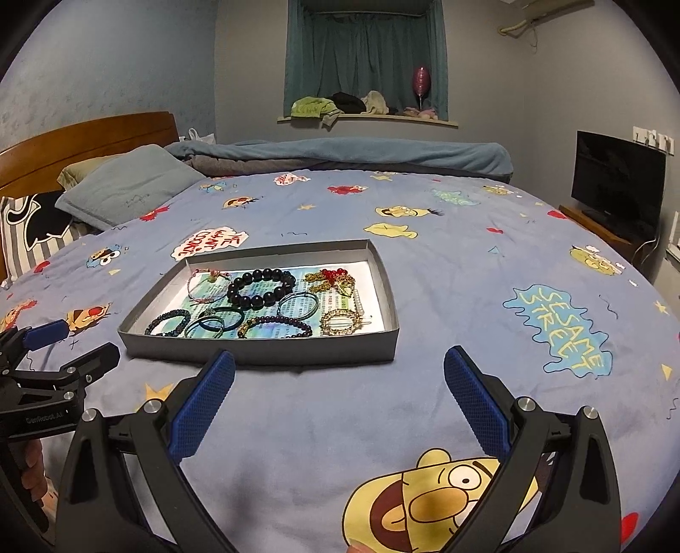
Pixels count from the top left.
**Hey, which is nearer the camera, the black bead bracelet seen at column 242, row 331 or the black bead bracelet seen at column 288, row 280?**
The black bead bracelet seen at column 242, row 331.

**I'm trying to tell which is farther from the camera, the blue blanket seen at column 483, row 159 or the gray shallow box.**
Looks like the blue blanket.

